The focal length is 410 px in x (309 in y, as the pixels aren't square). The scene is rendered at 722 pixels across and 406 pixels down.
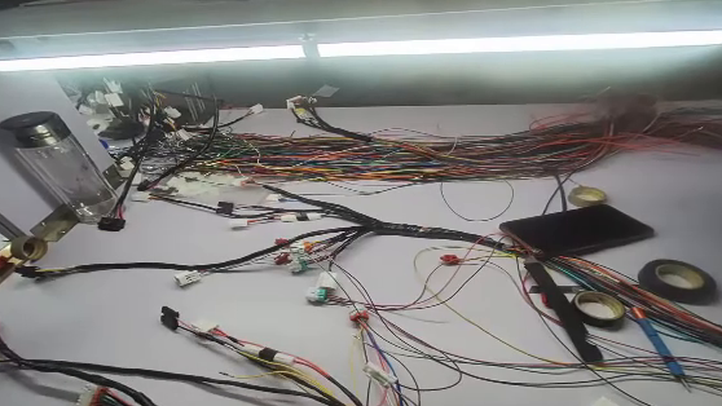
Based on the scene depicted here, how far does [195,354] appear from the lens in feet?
1.24

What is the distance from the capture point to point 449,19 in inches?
11.69

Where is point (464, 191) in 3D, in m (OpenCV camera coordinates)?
(0.149, -0.021, 0.614)

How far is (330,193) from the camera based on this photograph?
2.047ft

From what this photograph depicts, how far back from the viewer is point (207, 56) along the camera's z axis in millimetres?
303

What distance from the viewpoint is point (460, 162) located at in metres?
0.68

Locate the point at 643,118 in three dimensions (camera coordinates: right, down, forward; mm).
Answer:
(485, -193, 757)

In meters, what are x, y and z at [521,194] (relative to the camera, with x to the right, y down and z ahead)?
(0.227, -0.015, 0.606)

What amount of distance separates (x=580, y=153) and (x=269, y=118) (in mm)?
626

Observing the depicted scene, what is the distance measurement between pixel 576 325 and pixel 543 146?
1.382 feet

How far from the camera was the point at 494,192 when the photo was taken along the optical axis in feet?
2.00

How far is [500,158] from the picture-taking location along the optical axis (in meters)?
0.68

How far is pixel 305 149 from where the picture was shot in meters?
0.72

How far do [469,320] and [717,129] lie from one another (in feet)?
2.11

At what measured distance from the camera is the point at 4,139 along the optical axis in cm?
48.7
